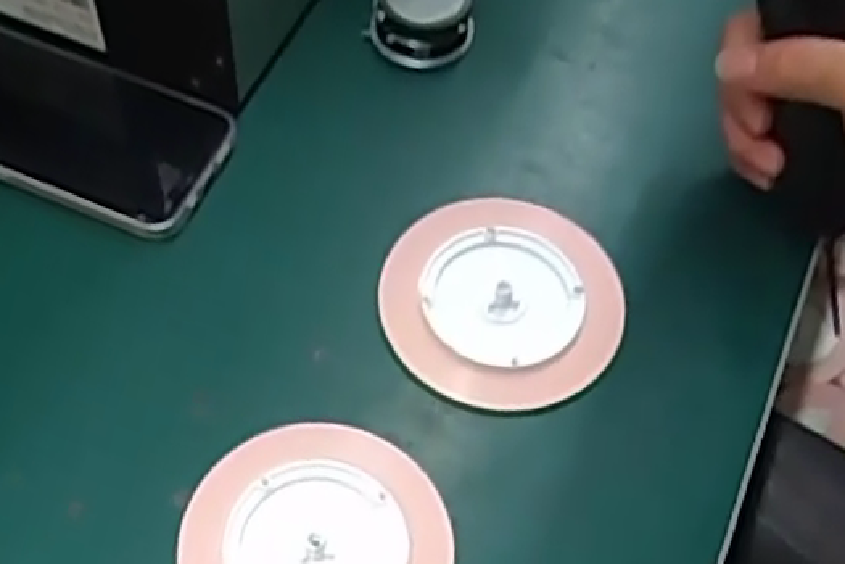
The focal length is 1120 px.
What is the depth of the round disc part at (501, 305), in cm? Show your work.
Edge pixels: (377, 305), (626, 305)
Actual size ≈ 10.6 cm
Size in the image = 626 - 377 = 249 px
Depth = focal length * actual size / size in the image = 1120 * 10.6 / 249 = 47.7 cm
